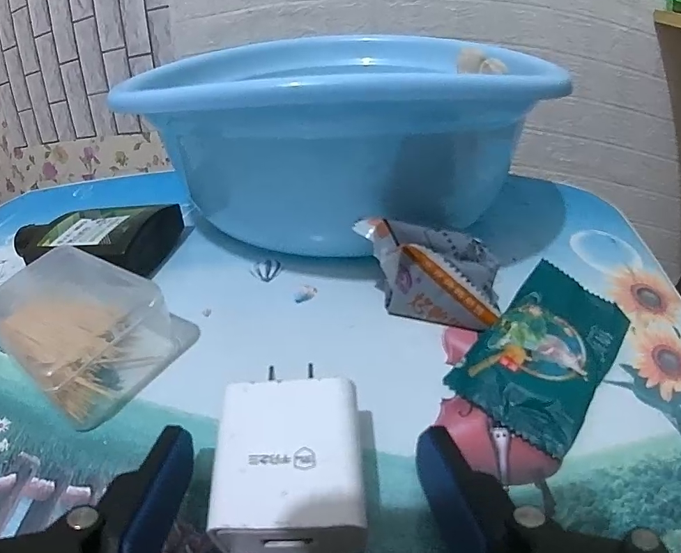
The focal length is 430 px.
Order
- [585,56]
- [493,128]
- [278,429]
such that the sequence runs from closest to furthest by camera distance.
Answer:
[278,429], [493,128], [585,56]

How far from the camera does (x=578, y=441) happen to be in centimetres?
12.2

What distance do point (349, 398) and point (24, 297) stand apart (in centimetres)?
15.4

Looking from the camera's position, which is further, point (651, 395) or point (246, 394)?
point (651, 395)

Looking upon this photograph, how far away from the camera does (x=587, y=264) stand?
8.17 inches

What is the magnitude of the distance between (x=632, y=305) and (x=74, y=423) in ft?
0.829

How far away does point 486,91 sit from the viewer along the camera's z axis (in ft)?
0.420

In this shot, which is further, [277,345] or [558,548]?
[277,345]

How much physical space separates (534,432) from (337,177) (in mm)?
117

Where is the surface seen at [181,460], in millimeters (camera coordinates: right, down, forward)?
(-41, 48, 99)

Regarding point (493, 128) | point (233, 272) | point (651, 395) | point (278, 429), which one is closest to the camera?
point (278, 429)

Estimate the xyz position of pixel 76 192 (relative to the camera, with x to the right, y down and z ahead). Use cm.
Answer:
(-24.3, -8.5, 34.0)

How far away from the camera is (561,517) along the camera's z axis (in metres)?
0.100

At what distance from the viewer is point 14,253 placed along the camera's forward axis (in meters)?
0.255

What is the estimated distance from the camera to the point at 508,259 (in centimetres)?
21.2

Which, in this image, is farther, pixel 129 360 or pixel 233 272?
pixel 233 272

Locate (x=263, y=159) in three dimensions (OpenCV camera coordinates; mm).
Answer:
(-30, -46, 162)

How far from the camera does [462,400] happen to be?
139 millimetres

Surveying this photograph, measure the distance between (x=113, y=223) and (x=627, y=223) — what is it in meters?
0.329

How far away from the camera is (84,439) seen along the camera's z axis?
12.7 centimetres

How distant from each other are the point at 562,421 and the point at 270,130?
0.467ft

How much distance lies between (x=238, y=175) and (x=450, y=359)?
11.3 centimetres

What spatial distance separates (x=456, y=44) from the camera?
0.283 meters
